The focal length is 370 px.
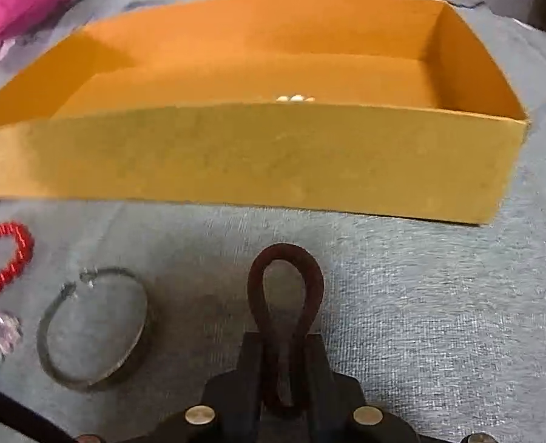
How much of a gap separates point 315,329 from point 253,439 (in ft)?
0.244

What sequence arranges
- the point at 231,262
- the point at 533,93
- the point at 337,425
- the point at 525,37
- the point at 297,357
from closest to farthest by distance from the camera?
the point at 337,425 → the point at 297,357 → the point at 231,262 → the point at 533,93 → the point at 525,37

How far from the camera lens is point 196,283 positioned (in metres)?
0.162

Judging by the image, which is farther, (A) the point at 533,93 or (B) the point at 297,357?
(A) the point at 533,93

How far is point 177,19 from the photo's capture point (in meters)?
0.308

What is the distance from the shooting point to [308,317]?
12.5 cm

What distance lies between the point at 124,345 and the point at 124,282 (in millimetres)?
33

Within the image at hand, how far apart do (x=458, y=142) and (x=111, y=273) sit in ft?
0.552

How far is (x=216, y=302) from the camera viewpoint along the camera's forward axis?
0.155 m

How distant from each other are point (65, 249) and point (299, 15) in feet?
0.848

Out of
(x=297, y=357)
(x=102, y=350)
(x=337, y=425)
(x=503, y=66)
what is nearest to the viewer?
(x=337, y=425)

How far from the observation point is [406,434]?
0.222 feet

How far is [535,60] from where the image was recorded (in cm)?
28.8

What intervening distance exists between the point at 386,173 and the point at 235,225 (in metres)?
0.076

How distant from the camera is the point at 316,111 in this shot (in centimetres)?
14.0

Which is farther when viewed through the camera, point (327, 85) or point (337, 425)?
point (327, 85)

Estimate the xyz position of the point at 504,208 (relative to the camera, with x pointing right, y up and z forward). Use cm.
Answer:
(12.5, 0.9, 17.4)

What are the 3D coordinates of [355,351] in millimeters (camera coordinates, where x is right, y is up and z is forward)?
(31, -49, 133)

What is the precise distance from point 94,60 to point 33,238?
0.249m

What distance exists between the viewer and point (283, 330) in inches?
5.63

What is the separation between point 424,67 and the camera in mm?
281

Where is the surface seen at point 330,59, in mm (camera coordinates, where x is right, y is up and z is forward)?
(50, 143, 303)

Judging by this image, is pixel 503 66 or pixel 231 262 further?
pixel 503 66
